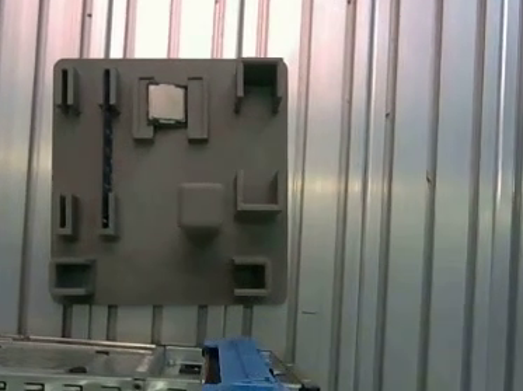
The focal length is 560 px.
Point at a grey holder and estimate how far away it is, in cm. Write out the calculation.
Position in the image: (146, 217)
Endpoints: (168, 60), (168, 303)
Span in the image = 303 - 60 = 243 px
Real span ≈ 21.3 cm
Distance = focal length · real span / span in the image = 560 · 21.3 / 243 = 49.1 cm
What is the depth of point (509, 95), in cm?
49.9
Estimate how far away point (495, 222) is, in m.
0.495
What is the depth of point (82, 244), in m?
0.484
